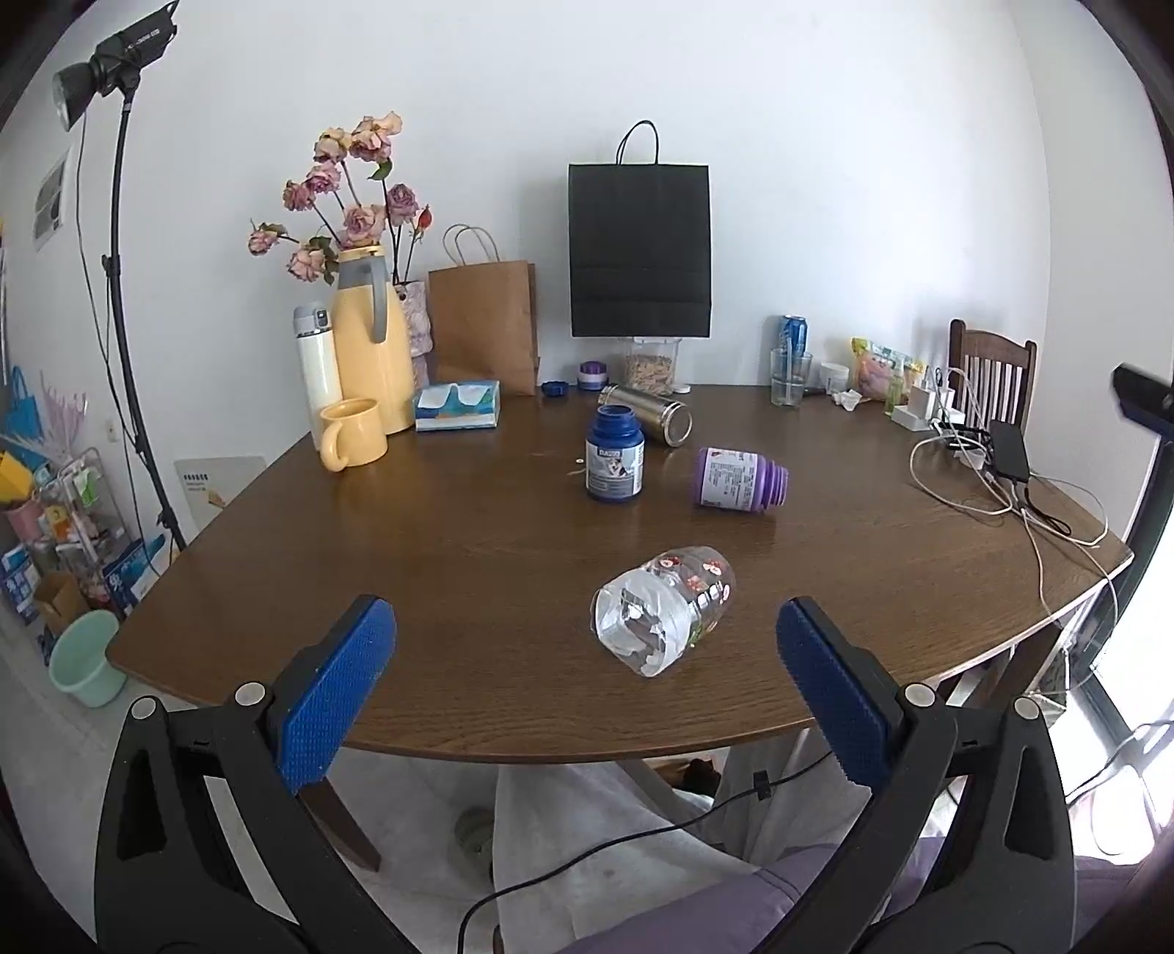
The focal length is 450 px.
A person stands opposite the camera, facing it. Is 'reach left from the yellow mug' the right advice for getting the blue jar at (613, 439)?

yes

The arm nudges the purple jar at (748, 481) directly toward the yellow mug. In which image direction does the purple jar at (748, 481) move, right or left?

left

